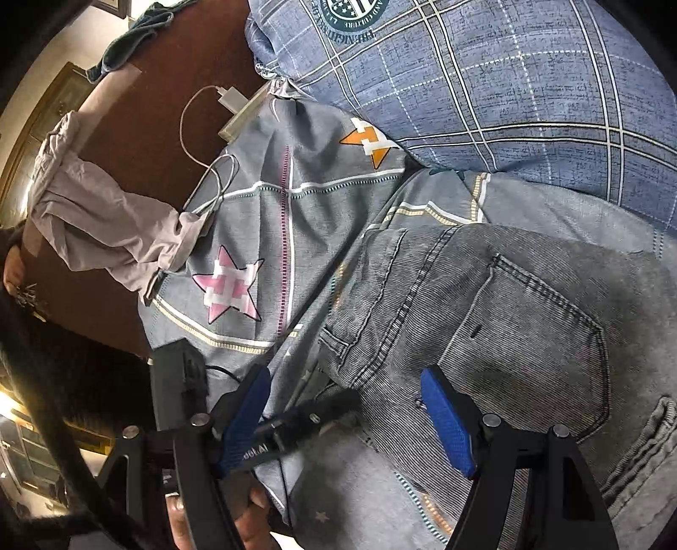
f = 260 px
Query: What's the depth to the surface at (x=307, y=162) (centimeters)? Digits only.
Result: 30.7
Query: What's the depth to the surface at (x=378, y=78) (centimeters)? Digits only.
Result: 23.5
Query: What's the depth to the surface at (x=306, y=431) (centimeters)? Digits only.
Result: 16.4
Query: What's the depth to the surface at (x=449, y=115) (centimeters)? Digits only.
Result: 21.8
